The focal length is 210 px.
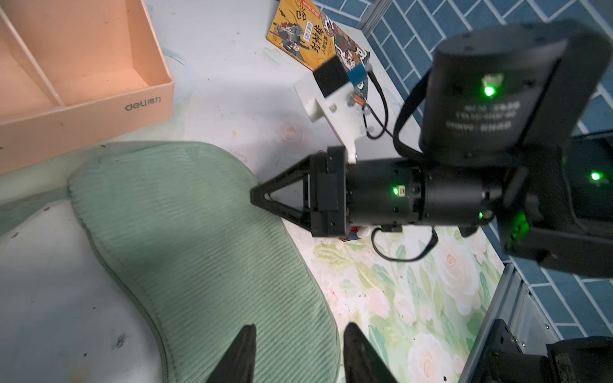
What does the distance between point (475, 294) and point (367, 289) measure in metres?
0.284

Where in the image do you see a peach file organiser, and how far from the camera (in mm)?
(83, 83), 195 mm

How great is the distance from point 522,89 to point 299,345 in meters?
0.228

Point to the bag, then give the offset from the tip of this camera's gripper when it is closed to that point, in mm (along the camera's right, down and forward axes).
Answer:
(199, 248), offset (-90, -12, 96)

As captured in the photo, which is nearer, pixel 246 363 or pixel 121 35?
pixel 246 363

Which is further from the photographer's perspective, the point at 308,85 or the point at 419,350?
the point at 419,350

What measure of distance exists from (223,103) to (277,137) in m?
0.078

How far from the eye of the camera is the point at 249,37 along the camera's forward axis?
349 mm

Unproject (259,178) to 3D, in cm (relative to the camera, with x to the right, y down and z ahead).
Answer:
(-5.0, -2.7, 25.7)

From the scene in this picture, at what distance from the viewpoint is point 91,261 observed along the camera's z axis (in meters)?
0.159

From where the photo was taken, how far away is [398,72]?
0.601 metres

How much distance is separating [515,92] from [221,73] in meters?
0.302

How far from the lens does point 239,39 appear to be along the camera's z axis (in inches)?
13.17

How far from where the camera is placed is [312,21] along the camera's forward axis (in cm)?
42.7

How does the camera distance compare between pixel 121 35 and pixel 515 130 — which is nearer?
pixel 515 130

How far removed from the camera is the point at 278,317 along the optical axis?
0.201 m

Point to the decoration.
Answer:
[356,233]

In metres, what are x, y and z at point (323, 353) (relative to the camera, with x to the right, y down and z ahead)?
(0.023, 0.138, 0.211)

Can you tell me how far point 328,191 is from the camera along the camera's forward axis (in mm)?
161

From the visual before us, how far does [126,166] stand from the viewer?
0.191 meters
